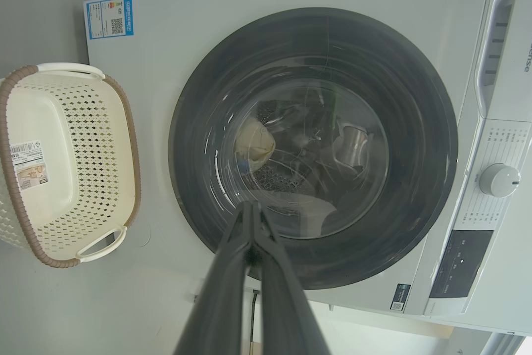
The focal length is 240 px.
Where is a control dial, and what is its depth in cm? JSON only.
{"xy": [498, 178], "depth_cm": 35.6}
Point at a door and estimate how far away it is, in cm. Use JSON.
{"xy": [210, 98], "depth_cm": 42.6}
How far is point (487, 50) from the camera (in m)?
0.335
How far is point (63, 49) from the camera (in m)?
0.464
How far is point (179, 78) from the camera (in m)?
0.452
